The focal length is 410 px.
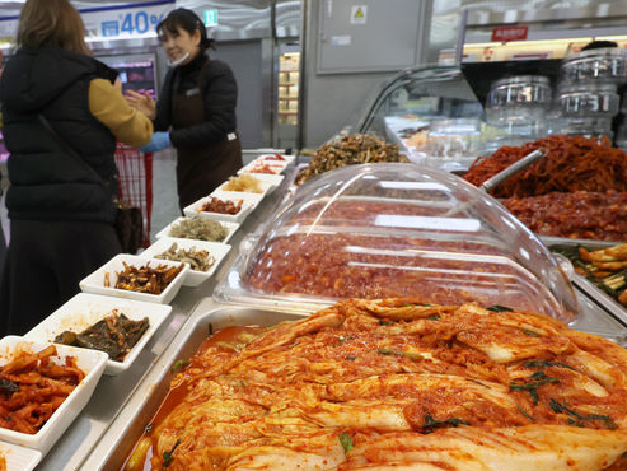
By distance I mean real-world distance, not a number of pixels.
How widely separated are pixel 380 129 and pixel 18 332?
4.31 meters

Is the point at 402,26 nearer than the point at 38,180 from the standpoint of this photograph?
No

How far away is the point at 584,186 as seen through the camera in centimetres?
299

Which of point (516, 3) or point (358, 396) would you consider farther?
point (516, 3)

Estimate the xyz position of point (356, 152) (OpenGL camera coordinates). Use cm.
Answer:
(34, 65, -334)

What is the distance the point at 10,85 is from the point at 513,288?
291 cm

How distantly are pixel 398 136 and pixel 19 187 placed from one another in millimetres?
3273

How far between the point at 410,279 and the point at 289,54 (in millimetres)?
9891

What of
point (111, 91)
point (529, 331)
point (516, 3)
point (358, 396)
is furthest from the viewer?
point (516, 3)

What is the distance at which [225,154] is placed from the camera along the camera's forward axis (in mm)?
4502

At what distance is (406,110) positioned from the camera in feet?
18.0

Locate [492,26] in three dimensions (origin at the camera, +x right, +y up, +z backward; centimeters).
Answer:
(324, 376, -781)

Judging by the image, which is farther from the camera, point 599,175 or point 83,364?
point 599,175

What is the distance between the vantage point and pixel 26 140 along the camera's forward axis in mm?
2530

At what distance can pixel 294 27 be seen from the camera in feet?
33.6

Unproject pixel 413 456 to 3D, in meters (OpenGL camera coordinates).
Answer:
(0.17, -0.39, -0.69)

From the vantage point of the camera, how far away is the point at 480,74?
4082mm

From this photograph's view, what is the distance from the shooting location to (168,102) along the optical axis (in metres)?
4.42

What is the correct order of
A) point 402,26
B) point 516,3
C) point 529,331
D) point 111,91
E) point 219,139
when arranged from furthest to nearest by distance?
point 516,3 → point 402,26 → point 219,139 → point 111,91 → point 529,331

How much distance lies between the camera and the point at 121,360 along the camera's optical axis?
47.4 inches

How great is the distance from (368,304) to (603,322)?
914 millimetres

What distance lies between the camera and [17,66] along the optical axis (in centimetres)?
245

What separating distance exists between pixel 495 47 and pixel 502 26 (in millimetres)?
697
